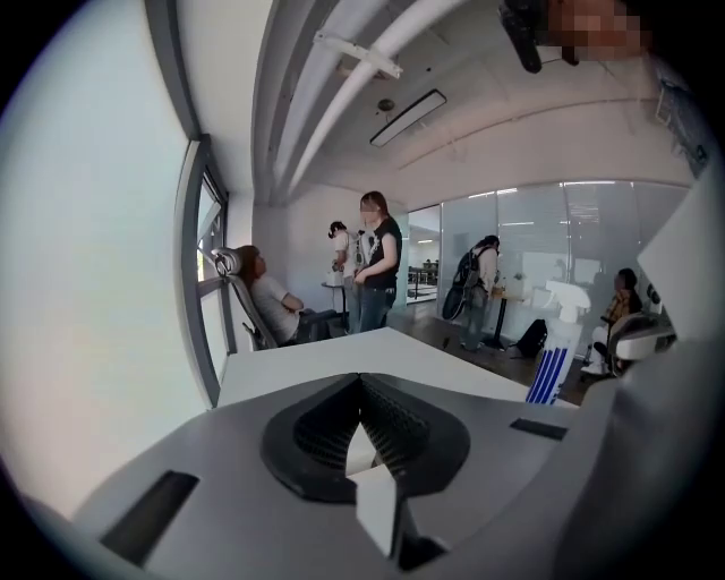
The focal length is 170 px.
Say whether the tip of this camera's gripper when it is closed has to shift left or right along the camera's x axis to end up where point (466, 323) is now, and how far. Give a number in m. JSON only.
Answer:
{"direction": "right", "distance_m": 1.370}

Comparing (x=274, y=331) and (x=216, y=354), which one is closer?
(x=274, y=331)

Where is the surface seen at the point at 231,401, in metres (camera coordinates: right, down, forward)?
(-0.262, 0.230, 0.265)

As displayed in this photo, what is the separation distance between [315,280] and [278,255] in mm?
775

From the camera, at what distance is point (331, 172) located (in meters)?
2.880

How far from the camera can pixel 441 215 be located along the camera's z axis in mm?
3124

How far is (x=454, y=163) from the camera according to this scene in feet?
8.452

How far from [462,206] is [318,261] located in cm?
284.4

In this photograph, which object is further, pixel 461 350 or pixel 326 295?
pixel 326 295

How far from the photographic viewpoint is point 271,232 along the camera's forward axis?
8.284 ft

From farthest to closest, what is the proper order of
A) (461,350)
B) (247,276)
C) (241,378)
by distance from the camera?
1. (461,350)
2. (247,276)
3. (241,378)

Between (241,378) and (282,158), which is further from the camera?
(282,158)

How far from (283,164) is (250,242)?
847mm

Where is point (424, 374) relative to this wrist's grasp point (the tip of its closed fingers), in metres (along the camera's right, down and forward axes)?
(0.158, 0.164, 0.288)

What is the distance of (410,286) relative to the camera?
4436 mm

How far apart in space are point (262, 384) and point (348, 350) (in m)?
0.273

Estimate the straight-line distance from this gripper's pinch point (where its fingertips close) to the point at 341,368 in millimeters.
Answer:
362

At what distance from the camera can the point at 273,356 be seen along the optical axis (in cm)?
46.9

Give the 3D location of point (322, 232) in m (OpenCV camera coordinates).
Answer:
(-0.671, -1.037, 2.964)

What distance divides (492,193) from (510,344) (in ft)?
7.923

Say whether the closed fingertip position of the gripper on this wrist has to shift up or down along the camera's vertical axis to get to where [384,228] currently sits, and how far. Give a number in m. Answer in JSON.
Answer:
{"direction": "up", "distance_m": 0.479}

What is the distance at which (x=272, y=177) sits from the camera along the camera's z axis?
159.8 cm

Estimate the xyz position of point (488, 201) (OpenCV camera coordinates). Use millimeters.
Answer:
(2177, -1502, 2284)

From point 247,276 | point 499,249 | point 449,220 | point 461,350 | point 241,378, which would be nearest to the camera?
point 241,378

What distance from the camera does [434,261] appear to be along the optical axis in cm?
353.7

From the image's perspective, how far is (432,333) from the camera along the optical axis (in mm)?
2595

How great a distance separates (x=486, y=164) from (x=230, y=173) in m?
3.570
